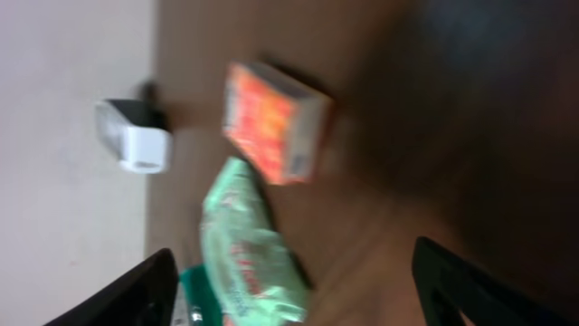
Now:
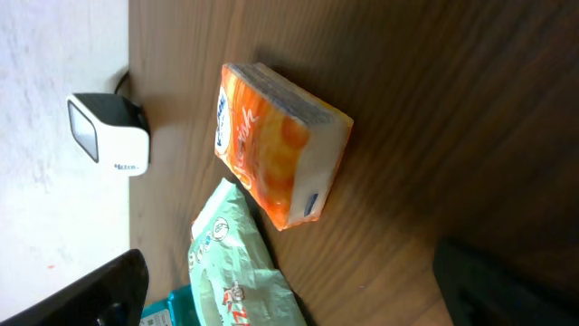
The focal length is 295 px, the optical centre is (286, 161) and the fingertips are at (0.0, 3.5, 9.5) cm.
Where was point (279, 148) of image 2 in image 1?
[274, 119]
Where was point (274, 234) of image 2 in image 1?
[274, 202]
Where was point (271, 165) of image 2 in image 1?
[268, 131]
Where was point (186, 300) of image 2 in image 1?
[199, 275]
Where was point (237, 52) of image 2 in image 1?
[243, 55]
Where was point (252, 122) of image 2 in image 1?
[254, 101]
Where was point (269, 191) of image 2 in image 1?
[267, 153]
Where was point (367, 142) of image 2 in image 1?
[342, 114]
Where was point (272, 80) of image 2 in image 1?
[270, 71]
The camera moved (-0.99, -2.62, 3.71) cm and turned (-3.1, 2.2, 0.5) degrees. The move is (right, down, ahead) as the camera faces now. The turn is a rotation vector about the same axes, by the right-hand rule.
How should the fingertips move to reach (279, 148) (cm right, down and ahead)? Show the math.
Match in image 1: (274, 119)
Lens distortion: small
Without the rotation = (274, 119) rotated by (3.1, -2.2, -0.5) degrees = (262, 103)
Shift in y = 103 - 148 = -45 px
Pixels from centre = 103 - 161 = -58 px
Depth = (focal length * move down - pixels from centre * move ahead) / shift = (295 * (-2.62) - (-58) * 3.71) / (-45) = (-772.9 - (-215.18)) / (-45) = -557.72 / (-45) = 12.4 cm
Right of the camera = (x - centre x) * depth / focal length = (279 - 286) * 12.4 / 295 = -0.3 cm
Down from the camera = (y - centre y) * depth / focal length = (148 - 161) * 12.4 / 295 = -0.5 cm
Offset = (right, down, depth) - fingertips = (-0.3, -0.5, 12.4) - (0.0, 3.5, 9.5) = (-0.3, -4.0, 2.9) cm
Would the fingertips close on that exact spot? no
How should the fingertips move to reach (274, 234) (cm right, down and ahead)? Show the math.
Match in image 1: (274, 202)
Lens distortion: small
Without the rotation = (274, 202) rotated by (3.1, -2.2, -0.5) degrees = (263, 186)
Shift in y = 186 - 234 = -48 px
Pixels from centre = 186 - 161 = 25 px
Depth = (focal length * move down - pixels from centre * move ahead) / shift = (295 * (-2.62) - 25 * 3.71) / (-48) = (-772.9 - 92.75) / (-48) = -865.65 / (-48) = 18.0 cm
Right of the camera = (x - centre x) * depth / focal length = (274 - 286) * 18.0 / 295 = -0.7 cm
Down from the camera = (y - centre y) * depth / focal length = (234 - 161) * 18.0 / 295 = 4.5 cm
Offset = (right, down, depth) - fingertips = (-0.7, 4.5, 18.0) - (0.0, 3.5, 9.5) = (-0.7, 1.0, 8.5) cm
Would the fingertips close on that exact spot? no
